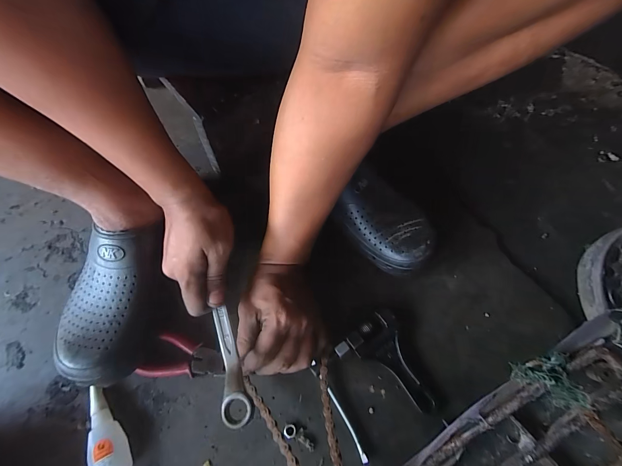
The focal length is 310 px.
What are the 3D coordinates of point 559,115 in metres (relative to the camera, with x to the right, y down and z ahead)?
(0.444, -0.210, 0.552)

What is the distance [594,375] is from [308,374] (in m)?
0.257

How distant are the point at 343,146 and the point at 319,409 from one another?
0.276 meters

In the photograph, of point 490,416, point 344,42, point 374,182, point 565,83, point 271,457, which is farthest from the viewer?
point 565,83

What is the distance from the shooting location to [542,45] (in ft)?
0.767

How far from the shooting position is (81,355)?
0.962 ft

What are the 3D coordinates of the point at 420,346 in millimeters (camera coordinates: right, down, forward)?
(128, 133, 363)

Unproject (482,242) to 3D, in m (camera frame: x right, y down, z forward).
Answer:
(0.243, 0.013, 0.437)

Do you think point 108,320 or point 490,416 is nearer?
point 490,416

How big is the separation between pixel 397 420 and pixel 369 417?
0.030 m

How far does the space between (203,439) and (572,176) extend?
25.05 inches

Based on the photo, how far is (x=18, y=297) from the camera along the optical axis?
1.237 ft

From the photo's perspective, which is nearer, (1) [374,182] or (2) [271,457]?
(2) [271,457]

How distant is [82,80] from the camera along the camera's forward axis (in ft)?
0.762

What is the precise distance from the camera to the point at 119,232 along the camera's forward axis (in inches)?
12.75

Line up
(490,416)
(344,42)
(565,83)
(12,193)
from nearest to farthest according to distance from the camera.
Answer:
(344,42) → (490,416) → (12,193) → (565,83)

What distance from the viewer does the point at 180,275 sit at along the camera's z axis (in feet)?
0.971

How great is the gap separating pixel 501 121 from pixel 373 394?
0.503m

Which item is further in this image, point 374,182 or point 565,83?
point 565,83

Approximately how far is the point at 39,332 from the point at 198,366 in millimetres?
196

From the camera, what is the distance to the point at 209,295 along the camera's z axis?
12.17 inches

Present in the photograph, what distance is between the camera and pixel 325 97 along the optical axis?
245 mm

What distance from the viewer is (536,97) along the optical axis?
1.808ft
